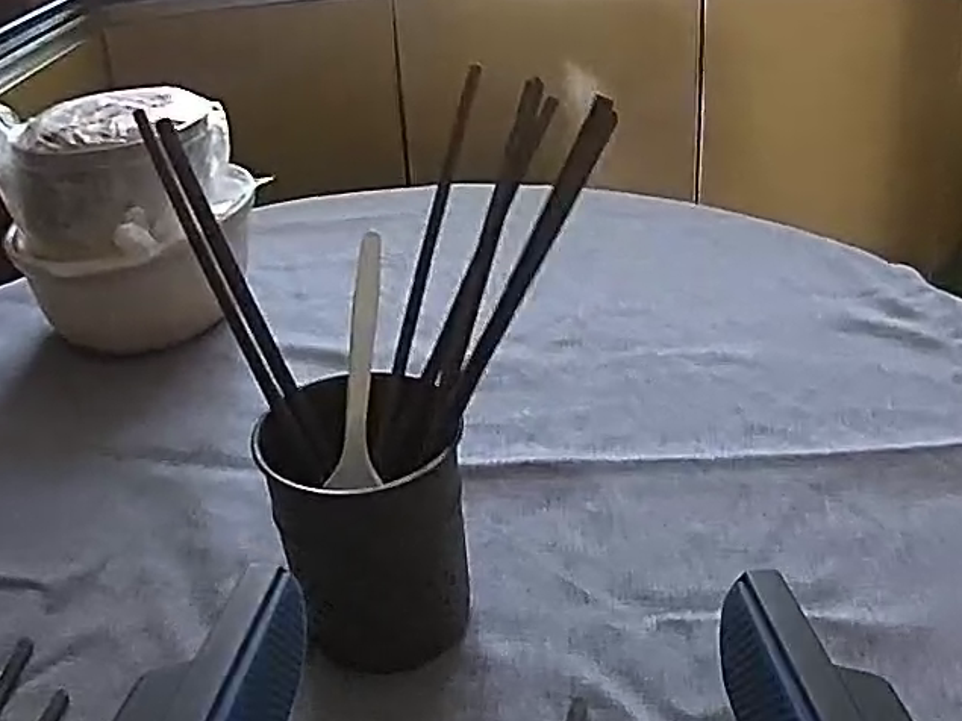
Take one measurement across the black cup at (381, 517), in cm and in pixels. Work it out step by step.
Actual size ≈ 7.2 cm
Edges: (283, 548), (460, 494)
Apparent size = √((460 - 283)² + (548 - 494)²) = 185 px
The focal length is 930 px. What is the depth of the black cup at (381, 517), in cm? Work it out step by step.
Depth = focal length × actual size / apparent size = 930 × 7.2 / 185 = 36.2 cm
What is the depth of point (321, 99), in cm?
126.8
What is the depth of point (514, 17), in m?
1.223
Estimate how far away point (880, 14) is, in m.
1.225
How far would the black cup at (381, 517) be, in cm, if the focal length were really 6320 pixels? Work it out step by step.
Depth = focal length × actual size / apparent size = 6320 × 7.2 / 185 = 246.0 cm
